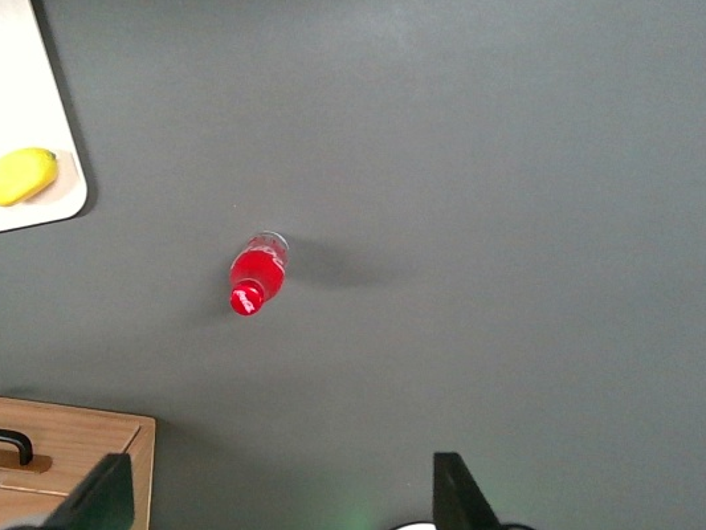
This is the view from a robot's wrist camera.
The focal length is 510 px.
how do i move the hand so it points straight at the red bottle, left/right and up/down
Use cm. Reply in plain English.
Jog 4 cm left and 3 cm up.
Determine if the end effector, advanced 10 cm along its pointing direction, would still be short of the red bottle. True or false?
True
